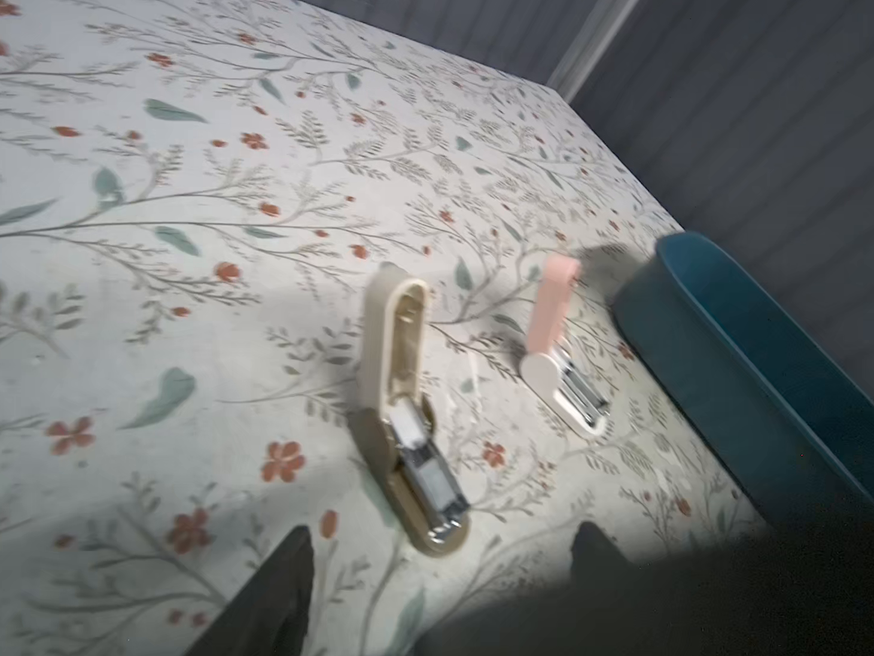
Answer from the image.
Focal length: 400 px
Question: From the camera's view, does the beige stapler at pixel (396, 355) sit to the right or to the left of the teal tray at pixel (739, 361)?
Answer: left

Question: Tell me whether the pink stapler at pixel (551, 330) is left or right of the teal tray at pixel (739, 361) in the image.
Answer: left

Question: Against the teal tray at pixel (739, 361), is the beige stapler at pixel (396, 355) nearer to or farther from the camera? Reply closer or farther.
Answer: closer

